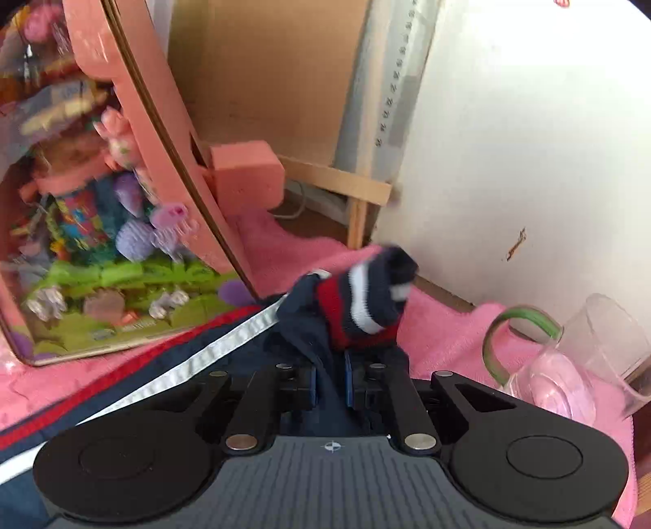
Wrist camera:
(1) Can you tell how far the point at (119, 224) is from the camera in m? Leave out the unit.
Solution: 0.121
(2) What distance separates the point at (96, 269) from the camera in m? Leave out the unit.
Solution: 0.128
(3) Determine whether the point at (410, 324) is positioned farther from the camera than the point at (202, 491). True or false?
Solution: true
